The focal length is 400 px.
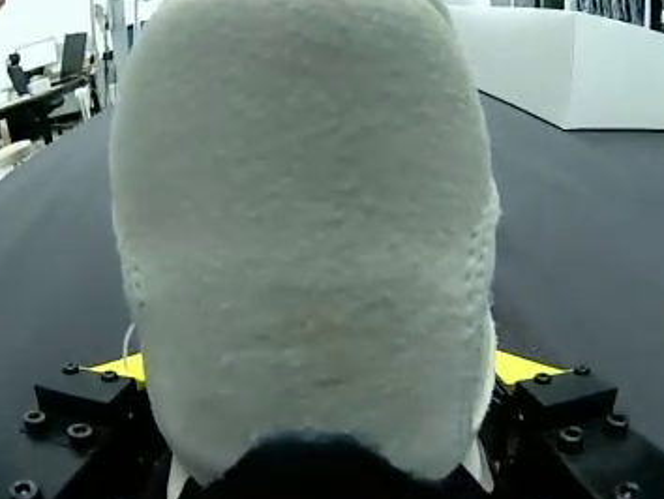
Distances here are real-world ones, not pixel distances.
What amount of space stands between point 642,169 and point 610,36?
6.96 inches

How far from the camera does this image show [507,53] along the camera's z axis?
464mm

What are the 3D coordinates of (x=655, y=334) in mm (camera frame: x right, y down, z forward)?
(145, 44, 131)

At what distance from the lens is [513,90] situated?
0.476 meters

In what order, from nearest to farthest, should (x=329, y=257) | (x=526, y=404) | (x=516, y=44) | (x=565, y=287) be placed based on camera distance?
(x=329, y=257)
(x=526, y=404)
(x=565, y=287)
(x=516, y=44)

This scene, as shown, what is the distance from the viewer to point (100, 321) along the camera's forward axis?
0.523 ft

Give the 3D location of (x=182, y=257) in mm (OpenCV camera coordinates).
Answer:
(-22, 2, 54)

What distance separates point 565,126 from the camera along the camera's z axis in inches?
15.22

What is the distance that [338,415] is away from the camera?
55 millimetres

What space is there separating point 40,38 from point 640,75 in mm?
5635

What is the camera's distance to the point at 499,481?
0.244 ft

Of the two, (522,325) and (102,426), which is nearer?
(102,426)

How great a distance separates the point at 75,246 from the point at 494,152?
34.1cm

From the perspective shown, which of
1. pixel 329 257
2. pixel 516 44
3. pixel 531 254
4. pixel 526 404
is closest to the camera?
pixel 329 257

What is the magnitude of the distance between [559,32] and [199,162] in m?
0.467

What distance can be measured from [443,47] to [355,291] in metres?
0.038

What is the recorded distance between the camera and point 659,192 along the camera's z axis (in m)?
0.247

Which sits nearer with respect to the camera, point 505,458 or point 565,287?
point 505,458

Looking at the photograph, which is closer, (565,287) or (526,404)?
(526,404)

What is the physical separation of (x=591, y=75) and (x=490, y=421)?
44.3 centimetres

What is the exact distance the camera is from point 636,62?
344mm

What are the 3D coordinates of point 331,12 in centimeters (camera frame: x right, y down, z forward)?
(0.0, -3.2, 4.7)

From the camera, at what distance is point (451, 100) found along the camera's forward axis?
0.053 meters
